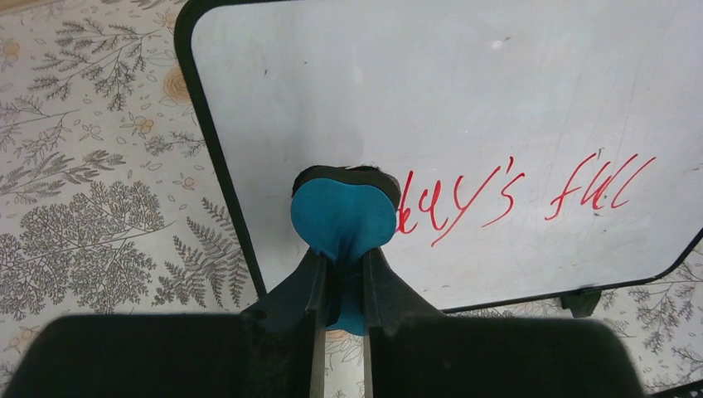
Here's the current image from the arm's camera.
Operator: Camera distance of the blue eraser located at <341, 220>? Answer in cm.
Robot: Roughly 11.7 cm
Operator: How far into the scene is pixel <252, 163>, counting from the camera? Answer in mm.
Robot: Roughly 161 mm
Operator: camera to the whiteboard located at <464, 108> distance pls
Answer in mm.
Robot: Roughly 155 mm
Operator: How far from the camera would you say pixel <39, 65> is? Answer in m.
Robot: Roughly 0.310 m
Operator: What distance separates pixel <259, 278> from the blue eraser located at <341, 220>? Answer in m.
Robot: Roughly 0.115 m
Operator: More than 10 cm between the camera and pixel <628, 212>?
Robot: Yep
